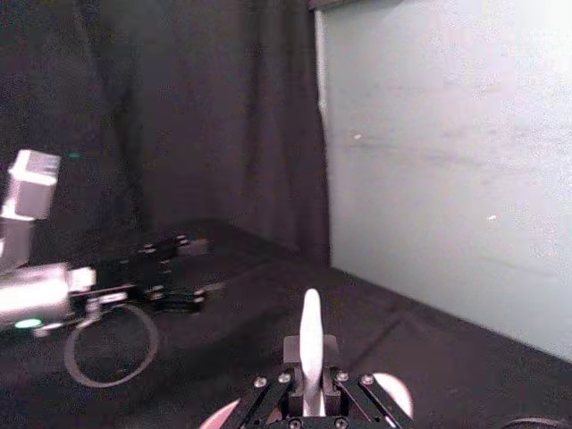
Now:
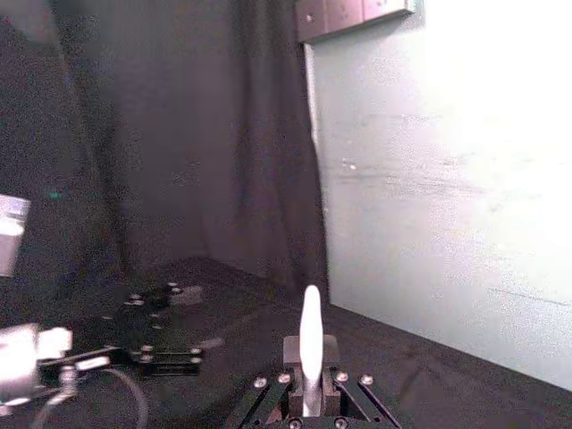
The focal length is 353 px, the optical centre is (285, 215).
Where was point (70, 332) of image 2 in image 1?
[94, 271]
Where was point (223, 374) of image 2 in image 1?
[223, 316]
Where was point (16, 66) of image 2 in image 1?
[40, 31]
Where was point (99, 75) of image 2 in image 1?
[116, 41]
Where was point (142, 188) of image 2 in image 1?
[156, 150]
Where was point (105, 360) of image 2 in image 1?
[123, 295]
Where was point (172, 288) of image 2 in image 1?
[181, 240]
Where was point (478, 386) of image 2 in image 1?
[443, 334]
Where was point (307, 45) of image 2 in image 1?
[318, 11]
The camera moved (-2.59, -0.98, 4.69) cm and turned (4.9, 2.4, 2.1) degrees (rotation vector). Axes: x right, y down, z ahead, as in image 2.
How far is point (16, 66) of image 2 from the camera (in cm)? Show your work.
Same point in image 1: (40, 31)
Lens distortion: small
With the camera's turn undone = (40, 31) rotated by (-4.9, -2.4, -2.1) degrees = (22, 72)
Parallax in x = 22 - 16 = 6 px, too small to triangulate
Depth ~ 59.6 cm
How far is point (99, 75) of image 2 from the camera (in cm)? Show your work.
Same point in image 1: (116, 41)
Lens distortion: small
With the camera's turn undone = (116, 41) rotated by (-4.9, -2.4, -2.1) degrees = (98, 80)
Parallax in y = 80 - 75 = 5 px, too small to triangulate
Depth ~ 66.9 cm
